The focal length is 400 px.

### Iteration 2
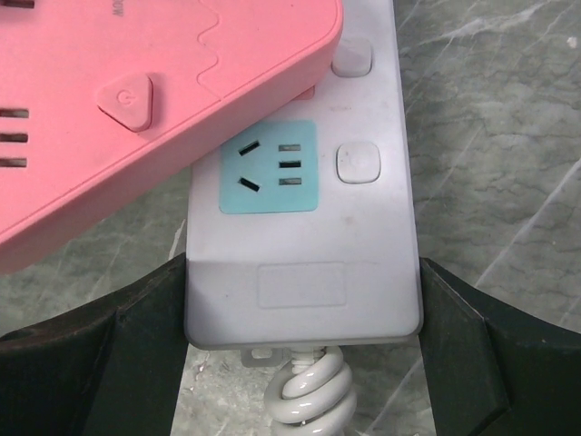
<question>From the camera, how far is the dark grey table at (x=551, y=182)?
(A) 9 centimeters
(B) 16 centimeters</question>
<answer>B</answer>
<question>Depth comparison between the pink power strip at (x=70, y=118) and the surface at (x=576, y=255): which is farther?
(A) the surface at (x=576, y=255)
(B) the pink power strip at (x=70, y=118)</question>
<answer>A</answer>

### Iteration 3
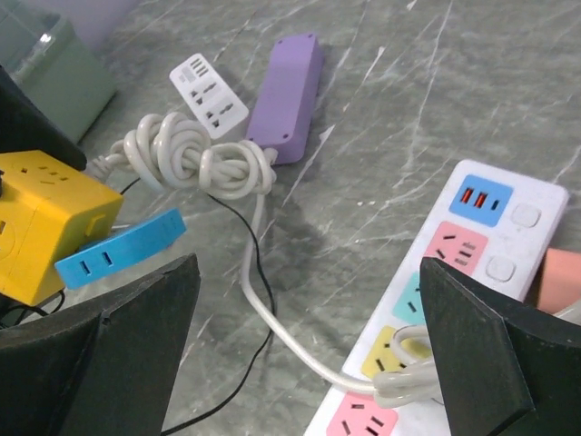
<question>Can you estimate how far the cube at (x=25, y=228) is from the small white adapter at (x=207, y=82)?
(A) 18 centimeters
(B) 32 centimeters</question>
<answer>B</answer>
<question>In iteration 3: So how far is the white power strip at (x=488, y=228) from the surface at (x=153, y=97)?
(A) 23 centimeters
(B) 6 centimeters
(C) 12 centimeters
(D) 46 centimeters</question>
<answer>D</answer>
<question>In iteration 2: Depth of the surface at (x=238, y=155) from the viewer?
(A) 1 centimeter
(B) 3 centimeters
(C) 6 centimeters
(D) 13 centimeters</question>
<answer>D</answer>
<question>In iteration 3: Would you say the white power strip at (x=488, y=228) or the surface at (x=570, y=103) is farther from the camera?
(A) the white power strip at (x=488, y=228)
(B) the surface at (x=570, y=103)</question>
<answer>B</answer>
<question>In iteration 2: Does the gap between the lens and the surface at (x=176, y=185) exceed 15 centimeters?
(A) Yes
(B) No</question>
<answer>A</answer>
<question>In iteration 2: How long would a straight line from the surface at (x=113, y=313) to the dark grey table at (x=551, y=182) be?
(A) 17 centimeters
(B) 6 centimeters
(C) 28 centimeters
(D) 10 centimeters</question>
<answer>A</answer>
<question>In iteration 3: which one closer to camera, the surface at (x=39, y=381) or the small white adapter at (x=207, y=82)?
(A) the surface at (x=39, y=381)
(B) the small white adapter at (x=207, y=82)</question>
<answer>A</answer>
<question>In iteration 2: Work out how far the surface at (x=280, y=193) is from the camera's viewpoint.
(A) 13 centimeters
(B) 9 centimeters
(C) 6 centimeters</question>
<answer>A</answer>
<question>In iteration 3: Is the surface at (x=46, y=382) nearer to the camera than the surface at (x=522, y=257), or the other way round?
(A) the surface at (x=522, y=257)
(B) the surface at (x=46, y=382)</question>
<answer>B</answer>
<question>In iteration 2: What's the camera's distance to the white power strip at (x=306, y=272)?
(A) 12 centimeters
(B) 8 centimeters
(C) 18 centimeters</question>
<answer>A</answer>
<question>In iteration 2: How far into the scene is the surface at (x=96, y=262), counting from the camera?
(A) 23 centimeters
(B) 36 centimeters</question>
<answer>A</answer>
